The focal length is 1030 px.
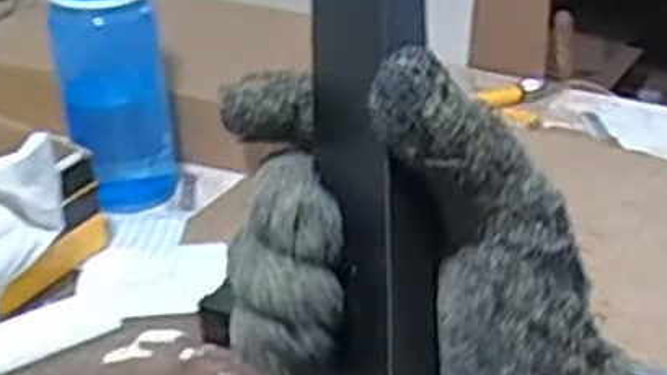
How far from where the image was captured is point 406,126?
0.885ft

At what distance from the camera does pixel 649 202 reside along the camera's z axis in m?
1.08

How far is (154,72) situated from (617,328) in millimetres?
519

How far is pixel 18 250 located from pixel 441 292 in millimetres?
647

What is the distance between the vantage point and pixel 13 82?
1.33m

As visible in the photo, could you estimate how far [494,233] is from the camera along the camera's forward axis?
10.79 inches

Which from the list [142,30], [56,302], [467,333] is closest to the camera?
[467,333]

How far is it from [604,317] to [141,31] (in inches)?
20.72

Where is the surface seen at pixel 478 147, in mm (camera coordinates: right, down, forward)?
(39, -11, 270)

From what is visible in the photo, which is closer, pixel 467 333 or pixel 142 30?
pixel 467 333

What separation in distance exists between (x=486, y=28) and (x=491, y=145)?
3.813ft

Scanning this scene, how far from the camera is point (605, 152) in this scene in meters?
1.22

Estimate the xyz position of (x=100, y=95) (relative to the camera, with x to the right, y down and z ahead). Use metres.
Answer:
(-0.227, -0.089, 1.051)

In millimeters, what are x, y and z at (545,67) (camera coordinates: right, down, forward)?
(295, -166, 1411)

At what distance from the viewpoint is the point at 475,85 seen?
140.7 centimetres

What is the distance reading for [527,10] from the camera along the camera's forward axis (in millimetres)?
1364

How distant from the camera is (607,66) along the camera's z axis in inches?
87.47

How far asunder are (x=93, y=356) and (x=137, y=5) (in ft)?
1.16

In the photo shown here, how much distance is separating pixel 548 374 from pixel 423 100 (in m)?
0.08

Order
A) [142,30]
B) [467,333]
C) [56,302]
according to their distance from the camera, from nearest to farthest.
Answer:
[467,333]
[56,302]
[142,30]

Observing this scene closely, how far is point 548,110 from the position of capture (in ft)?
4.32

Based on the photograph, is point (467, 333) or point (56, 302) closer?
point (467, 333)
